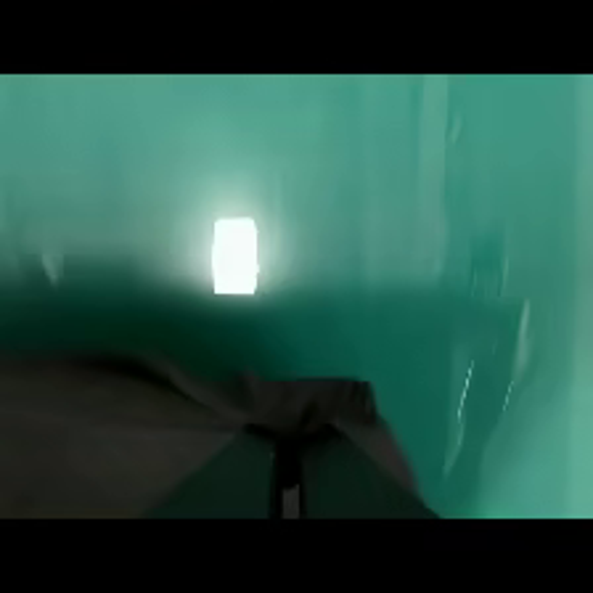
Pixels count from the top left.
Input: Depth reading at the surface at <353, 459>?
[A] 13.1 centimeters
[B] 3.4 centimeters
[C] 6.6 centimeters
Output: A
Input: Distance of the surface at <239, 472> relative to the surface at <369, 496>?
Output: 2.6 centimeters
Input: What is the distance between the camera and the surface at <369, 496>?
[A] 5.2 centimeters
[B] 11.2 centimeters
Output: B
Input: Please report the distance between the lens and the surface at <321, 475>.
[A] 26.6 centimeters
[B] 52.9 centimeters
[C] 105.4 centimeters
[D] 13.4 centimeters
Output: D
